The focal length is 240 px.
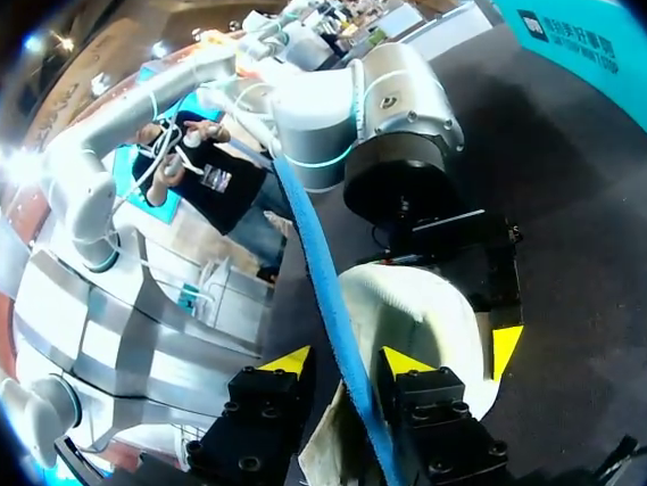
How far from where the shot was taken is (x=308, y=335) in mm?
320

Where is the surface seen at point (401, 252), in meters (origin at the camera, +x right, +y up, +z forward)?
(0.063, -0.007, 0.185)

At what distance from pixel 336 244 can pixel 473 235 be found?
0.254 metres

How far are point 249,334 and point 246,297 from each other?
0.182m

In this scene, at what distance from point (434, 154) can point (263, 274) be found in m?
2.610

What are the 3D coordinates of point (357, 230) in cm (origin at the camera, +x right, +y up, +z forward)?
(4.9, 1.8, 34.6)

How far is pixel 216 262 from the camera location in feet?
7.149

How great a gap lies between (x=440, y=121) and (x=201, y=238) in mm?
2694

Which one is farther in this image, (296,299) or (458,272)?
(296,299)

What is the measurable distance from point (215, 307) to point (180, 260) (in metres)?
1.529

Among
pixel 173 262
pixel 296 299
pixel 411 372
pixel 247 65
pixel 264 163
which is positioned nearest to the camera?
pixel 411 372

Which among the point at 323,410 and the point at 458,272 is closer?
the point at 458,272

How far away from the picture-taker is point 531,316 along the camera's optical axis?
118 mm

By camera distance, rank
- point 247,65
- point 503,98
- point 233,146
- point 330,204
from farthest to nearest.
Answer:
point 247,65 → point 233,146 → point 330,204 → point 503,98

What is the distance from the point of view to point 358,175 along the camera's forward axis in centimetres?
12.9

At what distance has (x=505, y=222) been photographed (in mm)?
118

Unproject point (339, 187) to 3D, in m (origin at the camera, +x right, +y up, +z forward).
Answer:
(0.030, 0.111, 0.466)

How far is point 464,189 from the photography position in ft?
0.733

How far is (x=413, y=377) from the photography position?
0.244ft

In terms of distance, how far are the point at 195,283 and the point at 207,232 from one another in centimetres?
59.7

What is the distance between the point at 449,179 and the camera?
0.122 metres

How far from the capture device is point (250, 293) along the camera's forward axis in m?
1.166
